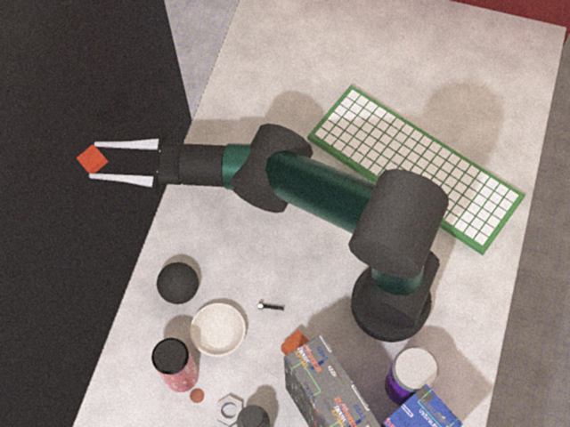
* **the keyboard at <411, 148> rearward offset from the can at <411, 374>:** 0.26 m
* **the can at <411, 374> / the block at <92, 159> distance:** 0.60 m
* **lens-to-point at <337, 246> distance:** 1.38 m
